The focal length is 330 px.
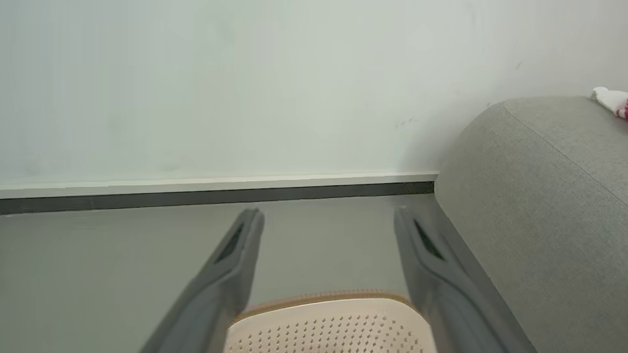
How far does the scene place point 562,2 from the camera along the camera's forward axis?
2.020 ft

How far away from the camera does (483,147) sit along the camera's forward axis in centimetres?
55.4

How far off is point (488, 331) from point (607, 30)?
922 millimetres

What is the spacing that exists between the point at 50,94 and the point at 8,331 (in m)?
0.39

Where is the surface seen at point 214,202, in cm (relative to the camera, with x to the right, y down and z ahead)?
(-23.1, 6.0, 74.9)

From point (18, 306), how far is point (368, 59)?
2.425ft

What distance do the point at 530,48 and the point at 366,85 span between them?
356mm

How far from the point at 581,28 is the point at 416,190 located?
1.607ft

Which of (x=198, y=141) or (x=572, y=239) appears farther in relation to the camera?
(x=198, y=141)

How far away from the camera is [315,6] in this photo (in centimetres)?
54.4

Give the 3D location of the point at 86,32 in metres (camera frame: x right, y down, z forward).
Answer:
(-0.351, -0.223, 0.502)

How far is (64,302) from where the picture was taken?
528mm

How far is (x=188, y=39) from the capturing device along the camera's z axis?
53.7 centimetres

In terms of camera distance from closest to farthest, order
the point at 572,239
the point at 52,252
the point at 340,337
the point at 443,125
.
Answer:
the point at 572,239
the point at 340,337
the point at 52,252
the point at 443,125

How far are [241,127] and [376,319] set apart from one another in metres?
0.43

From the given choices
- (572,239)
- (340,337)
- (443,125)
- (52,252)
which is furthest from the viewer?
(443,125)

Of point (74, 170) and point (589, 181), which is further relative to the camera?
point (74, 170)

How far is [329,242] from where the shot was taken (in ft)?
2.31

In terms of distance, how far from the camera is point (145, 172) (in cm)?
67.3

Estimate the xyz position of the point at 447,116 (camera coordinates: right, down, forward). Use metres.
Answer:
(0.302, -0.137, 0.735)

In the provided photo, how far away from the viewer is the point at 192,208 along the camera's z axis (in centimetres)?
73.1

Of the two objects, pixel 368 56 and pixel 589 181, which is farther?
pixel 368 56

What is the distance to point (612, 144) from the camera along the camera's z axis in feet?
1.41
